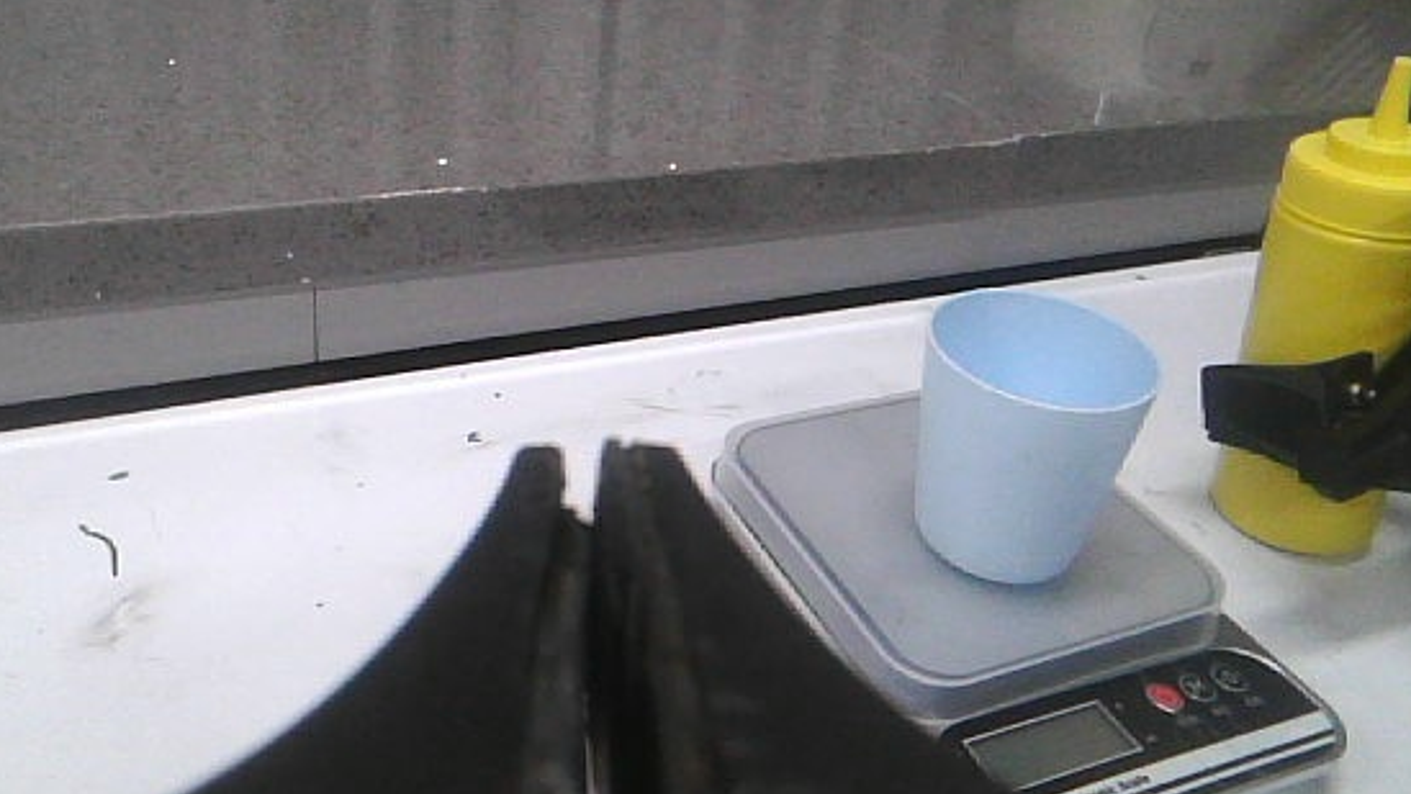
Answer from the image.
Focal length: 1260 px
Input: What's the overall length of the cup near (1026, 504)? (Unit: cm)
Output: The true length of the cup near (1026, 504), not its pixel size, is 10.2 cm.
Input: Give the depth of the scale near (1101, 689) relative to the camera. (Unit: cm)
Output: The scale near (1101, 689) has a depth from the camera of 42.2 cm.
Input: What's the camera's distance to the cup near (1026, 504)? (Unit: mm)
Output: The cup near (1026, 504) appears at a camera distance of 417 mm.
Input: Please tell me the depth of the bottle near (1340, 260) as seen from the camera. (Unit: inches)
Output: Measured from the camera, the bottle near (1340, 260) is 18.7 in away.
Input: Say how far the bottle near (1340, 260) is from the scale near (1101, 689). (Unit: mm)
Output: The estimated distance from the scale near (1101, 689) to the bottle near (1340, 260) is 187 mm.
